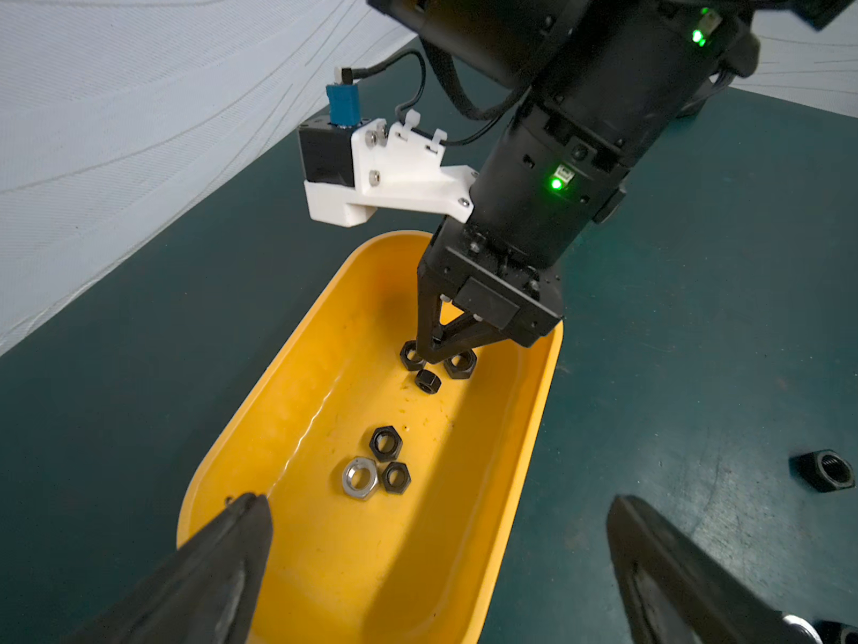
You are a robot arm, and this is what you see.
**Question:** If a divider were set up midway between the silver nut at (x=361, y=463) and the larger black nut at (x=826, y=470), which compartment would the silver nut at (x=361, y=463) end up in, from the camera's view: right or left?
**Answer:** Left.

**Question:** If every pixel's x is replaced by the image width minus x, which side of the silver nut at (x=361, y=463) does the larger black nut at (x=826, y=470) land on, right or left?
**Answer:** Left.

